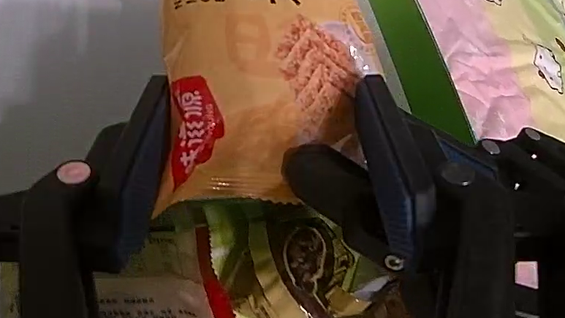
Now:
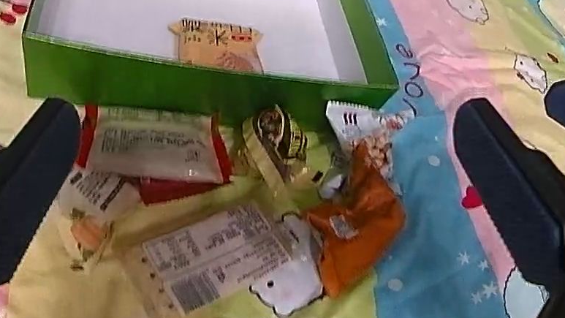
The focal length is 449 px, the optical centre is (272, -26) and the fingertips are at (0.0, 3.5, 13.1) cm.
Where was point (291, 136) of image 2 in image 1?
[334, 264]
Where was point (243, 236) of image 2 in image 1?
out of view
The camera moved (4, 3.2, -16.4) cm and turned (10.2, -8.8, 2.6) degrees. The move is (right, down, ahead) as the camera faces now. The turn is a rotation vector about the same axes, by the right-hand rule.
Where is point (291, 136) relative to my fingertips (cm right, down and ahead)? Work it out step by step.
Match in image 1: (334, 264)
Lens distortion: too large to triangulate
Depth by eye ≈ 28.8 cm
Right of the camera ≈ 1.3 cm
Down from the camera ≈ 10.8 cm
Offset = (right, down, depth) − fingertips = (1.3, 10.8, 28.8) − (0.0, 3.5, 13.1) = (1.3, 7.3, 15.7) cm
Between the fingers? no
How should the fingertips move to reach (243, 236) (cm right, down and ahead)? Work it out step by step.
Match in image 1: out of view, so can't triangulate
Depth by eye ≈ 24.9 cm
Right of the camera ≈ -1.8 cm
Down from the camera ≈ 16.5 cm
Offset = (right, down, depth) − fingertips = (-1.8, 16.5, 24.9) − (0.0, 3.5, 13.1) = (-1.8, 13.0, 11.8) cm
Between the fingers? no
